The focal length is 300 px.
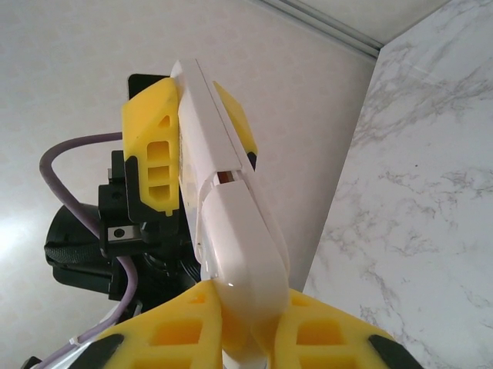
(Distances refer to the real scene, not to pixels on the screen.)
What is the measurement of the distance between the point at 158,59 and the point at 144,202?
596mm

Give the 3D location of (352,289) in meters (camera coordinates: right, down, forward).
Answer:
(0.181, 0.175, 0.516)

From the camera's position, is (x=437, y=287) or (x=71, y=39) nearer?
(x=437, y=287)

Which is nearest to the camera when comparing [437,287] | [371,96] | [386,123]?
[437,287]

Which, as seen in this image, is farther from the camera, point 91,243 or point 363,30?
point 363,30

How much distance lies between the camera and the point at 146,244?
17.8 centimetres

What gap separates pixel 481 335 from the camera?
303 mm

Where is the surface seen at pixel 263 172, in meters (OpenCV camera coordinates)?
(0.039, -0.034, 0.712)

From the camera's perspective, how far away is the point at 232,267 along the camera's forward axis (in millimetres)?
73

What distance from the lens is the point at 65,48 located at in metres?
0.612

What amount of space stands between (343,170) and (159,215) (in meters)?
0.595

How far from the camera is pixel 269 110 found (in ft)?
2.347

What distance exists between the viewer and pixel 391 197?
1.642 feet

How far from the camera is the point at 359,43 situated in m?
0.741

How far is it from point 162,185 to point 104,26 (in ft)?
2.095

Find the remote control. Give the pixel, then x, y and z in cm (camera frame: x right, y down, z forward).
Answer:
(231, 223), at (-0.4, 0.9, 7.9)

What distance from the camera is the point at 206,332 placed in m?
0.064

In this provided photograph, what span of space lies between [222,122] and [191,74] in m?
0.036
